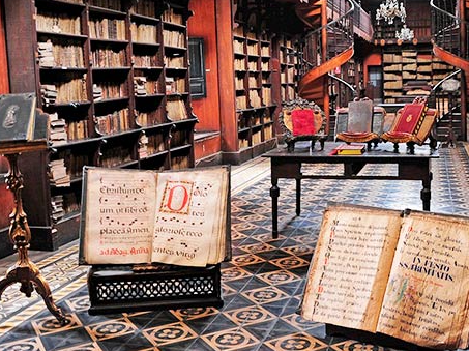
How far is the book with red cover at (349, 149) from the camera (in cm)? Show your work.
Endpoints: (332, 150), (366, 150)
True size ≈ 28.7 cm
Size in the image = 366 - 332 = 34 px
Focal length ≈ 600 px
Distance from the camera = focal length * true size / size in the image = 600 * 28.7 / 34 = 506.5 cm
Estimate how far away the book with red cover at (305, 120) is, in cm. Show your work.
Endpoints: (303, 108), (303, 136)
True size ≈ 24.9 cm
Size in the image = 136 - 108 = 28 px
Distance from the camera = focal length * true size / size in the image = 600 * 24.9 / 28 = 533.6 cm
